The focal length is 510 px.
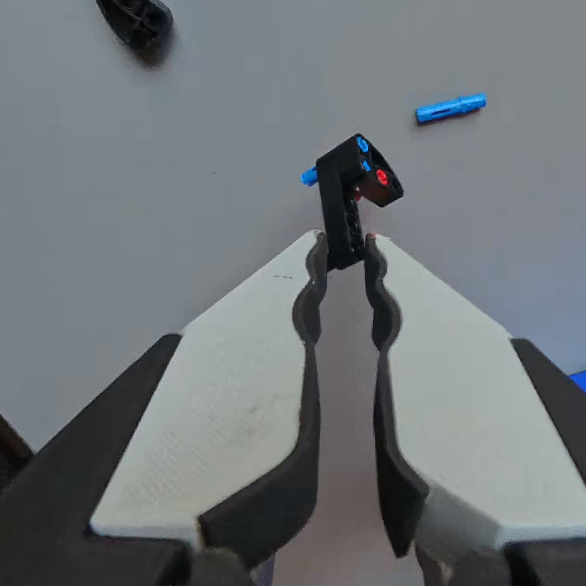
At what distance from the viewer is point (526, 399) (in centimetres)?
7.9

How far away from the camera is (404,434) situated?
7.5cm

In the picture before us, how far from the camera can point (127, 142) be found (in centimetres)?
18.6

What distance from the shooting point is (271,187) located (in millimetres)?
194

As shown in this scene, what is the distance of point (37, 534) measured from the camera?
0.067m

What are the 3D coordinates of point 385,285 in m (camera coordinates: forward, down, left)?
(0.109, -0.001, -0.021)

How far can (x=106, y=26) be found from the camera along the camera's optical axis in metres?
0.165

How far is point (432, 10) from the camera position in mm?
158

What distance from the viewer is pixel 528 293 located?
8.58 inches

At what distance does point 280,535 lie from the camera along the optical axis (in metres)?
0.073

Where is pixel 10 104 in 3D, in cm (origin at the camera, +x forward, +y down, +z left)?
(18.0, -6.2, 9.1)
